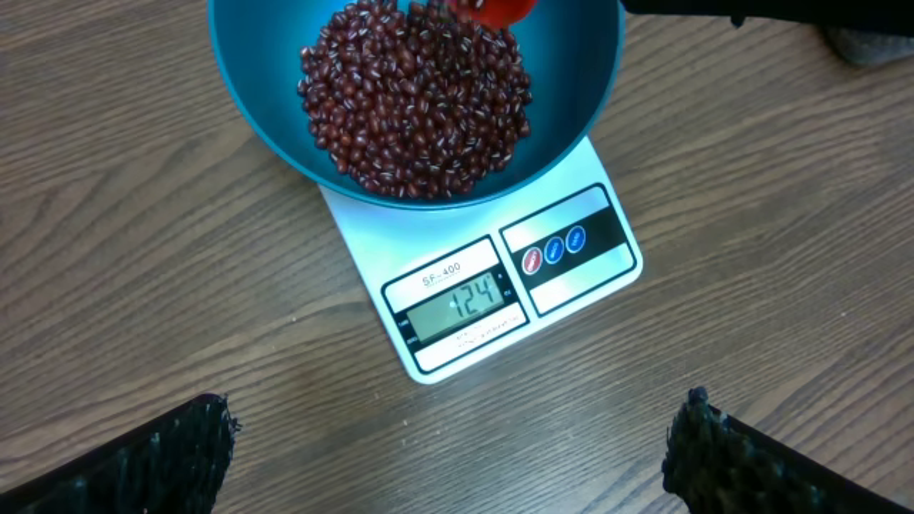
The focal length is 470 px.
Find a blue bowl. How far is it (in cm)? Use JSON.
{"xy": [569, 33], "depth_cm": 22.9}
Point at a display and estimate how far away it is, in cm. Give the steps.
Location: (464, 301)
Opposite edges: (413, 326), (498, 288)
Size in the image = √((498 - 413)² + (326 - 288)²) = 93 px
Actual size ≈ 5.2 cm
Depth = focal length · actual size / size in the image = 470 · 5.2 / 93 = 26.3 cm
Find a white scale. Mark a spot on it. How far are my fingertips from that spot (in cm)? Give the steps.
Where the fingertips would meet: pixel (454, 423), depth ≈ 9.5 cm
White scale: pixel (477, 271), depth ≈ 26.0 cm
Ahead = object depth - fingertip depth = 26.0 - 9.5 = 16.5 cm
Right of the fingertips ≈ 1.2 cm
Down from the fingertips ≈ -2.6 cm
Total distance = √(ahead² + right² + down²) = √(16.5² + 1.2² + (-2.6)²) = 16.7 cm
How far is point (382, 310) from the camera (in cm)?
25.3
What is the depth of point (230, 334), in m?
0.264
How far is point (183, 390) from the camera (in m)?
0.259
